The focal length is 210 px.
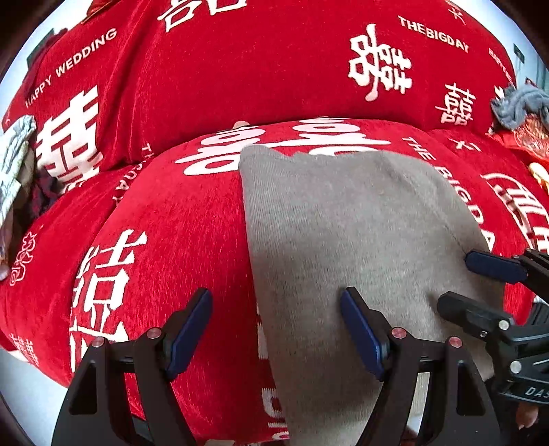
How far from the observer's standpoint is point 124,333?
0.15 meters

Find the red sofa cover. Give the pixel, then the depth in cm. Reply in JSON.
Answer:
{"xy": [206, 86], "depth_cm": 34.3}

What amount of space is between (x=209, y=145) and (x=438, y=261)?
0.41 meters

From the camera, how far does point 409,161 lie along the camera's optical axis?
0.629ft

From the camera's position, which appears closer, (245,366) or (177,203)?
(245,366)

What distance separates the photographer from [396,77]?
1.117ft

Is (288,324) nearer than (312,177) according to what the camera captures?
Yes

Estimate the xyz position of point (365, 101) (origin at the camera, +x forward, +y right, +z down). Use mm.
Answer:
(391, 209, -312)

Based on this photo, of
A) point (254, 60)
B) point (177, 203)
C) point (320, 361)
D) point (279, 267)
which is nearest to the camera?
point (320, 361)

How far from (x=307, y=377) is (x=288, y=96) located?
18.41 inches

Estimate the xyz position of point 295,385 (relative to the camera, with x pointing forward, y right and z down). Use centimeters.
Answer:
(9.6, 1.1, 8.4)

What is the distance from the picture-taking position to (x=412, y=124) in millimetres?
443

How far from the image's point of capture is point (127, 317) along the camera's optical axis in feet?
0.53

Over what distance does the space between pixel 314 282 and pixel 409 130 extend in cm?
47.7

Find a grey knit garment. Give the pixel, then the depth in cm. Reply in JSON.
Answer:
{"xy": [343, 240], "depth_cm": 14.2}

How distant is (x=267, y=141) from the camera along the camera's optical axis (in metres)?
0.35

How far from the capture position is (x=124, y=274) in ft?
0.62

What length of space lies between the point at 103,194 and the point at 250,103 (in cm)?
38.4

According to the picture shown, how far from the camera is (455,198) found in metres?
0.15
